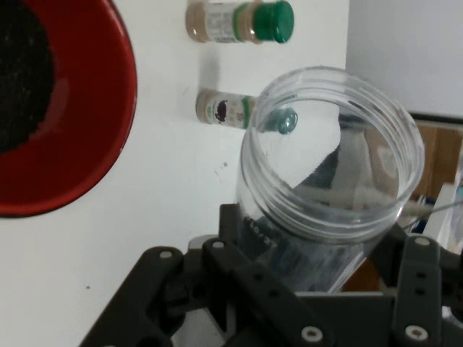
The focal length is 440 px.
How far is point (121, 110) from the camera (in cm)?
30.9
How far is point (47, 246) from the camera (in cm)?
34.6
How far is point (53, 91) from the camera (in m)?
0.311
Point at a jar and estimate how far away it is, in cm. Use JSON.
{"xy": [255, 22], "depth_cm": 39.0}
